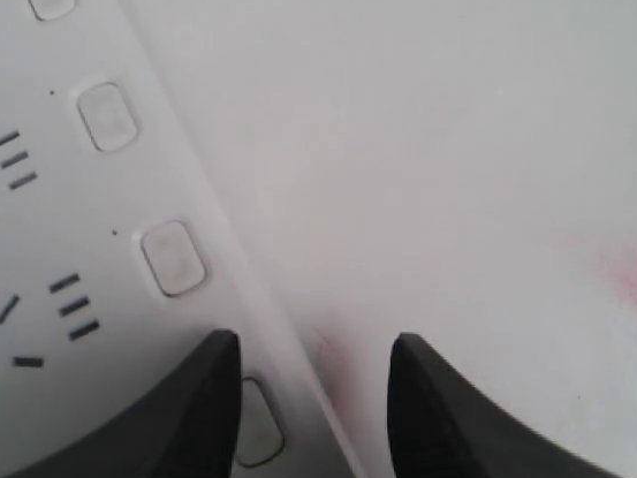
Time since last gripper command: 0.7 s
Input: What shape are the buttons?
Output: Rounded rectangles
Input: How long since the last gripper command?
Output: 0.7 s
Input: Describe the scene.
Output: A white panel with rounded buttons and short dark markings runs along the left side, resting on or against a pale surface with faint pink smudges. Two dark gripper fingers reach in from the bottom edge. The image is slightly blurry.
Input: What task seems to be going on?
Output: Possibly reaching for a white panel with buttons
Input: Relative to my gripper, is the switch seen at (259, 422) on the left or the right?
Output: left
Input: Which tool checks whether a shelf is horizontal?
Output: A spirit level
